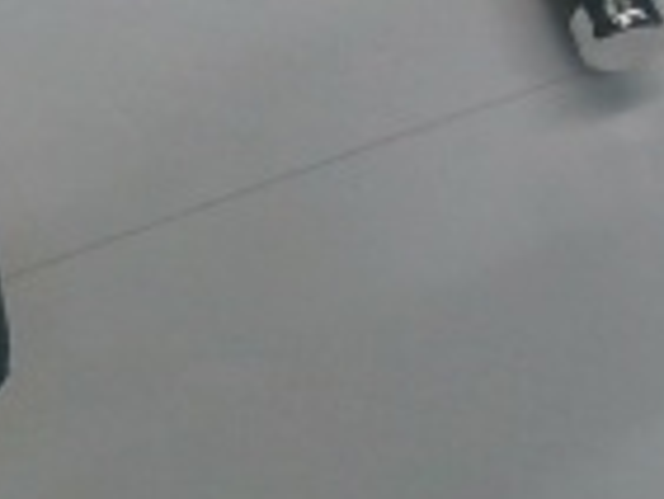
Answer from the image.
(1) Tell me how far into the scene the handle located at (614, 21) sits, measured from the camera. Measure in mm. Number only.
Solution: 202
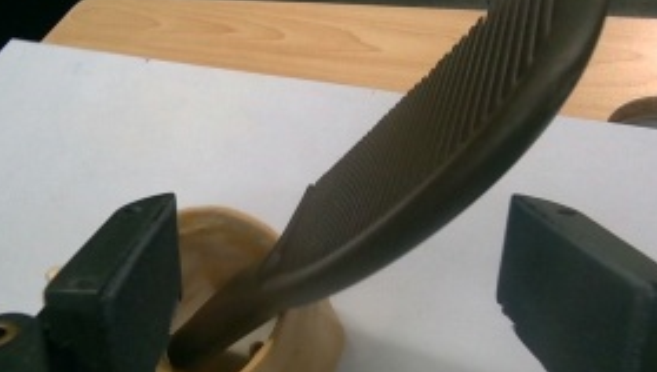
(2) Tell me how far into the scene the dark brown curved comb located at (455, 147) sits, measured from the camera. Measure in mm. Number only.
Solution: 82
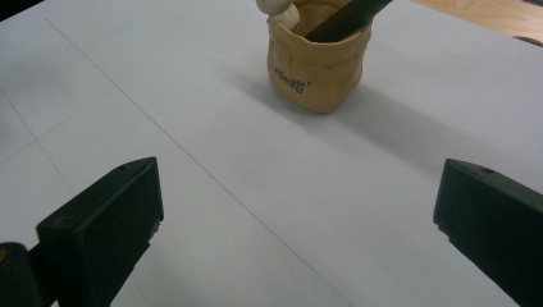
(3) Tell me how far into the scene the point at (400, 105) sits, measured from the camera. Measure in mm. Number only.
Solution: 247
